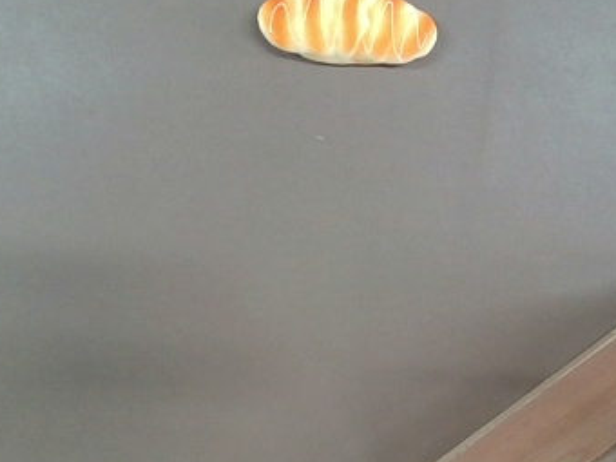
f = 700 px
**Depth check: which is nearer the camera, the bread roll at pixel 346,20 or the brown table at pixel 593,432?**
brown table

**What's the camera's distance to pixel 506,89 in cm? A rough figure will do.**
55

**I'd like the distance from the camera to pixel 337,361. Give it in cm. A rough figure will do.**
58

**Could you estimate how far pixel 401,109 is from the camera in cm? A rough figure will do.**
56

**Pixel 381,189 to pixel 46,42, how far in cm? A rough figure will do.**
29

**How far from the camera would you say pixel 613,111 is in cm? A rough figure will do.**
54

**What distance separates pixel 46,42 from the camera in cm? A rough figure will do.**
57

